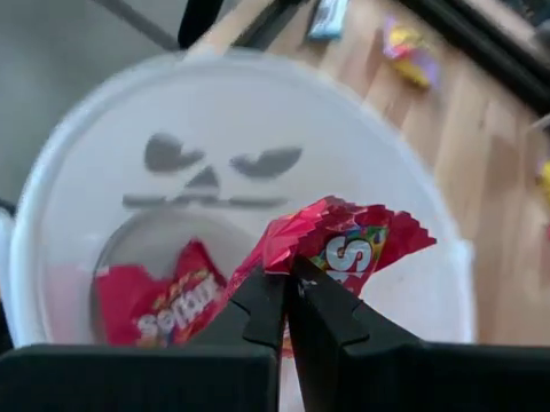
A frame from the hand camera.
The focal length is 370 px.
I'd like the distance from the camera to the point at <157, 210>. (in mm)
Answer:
201 mm
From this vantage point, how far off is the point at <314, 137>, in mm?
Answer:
170 mm
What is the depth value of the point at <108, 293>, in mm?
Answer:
170 mm
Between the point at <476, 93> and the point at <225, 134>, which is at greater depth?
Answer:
the point at <476, 93>
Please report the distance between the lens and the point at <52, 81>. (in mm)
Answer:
1109 mm
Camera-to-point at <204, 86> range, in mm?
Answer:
138 mm
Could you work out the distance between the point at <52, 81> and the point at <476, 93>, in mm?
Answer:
1171 mm
